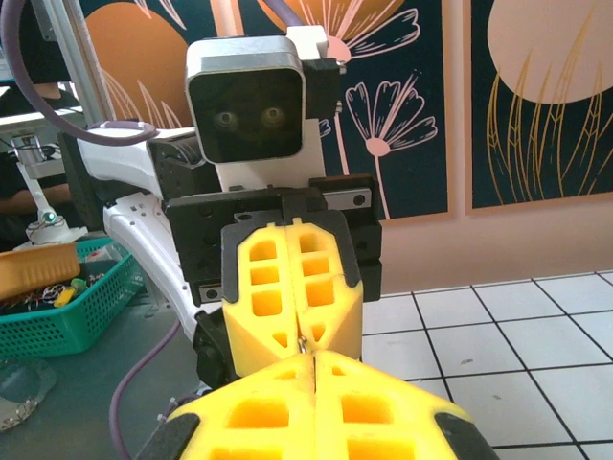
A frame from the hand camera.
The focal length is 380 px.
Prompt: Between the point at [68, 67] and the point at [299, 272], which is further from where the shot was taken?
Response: The point at [68, 67].

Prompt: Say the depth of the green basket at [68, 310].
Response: About 58.6 cm.

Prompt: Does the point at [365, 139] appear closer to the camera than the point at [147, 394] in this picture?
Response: Nope.

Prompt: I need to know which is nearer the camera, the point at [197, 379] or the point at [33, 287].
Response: The point at [197, 379].

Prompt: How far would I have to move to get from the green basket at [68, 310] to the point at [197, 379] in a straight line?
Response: About 23.9 cm.

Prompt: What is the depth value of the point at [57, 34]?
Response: About 58.7 cm.

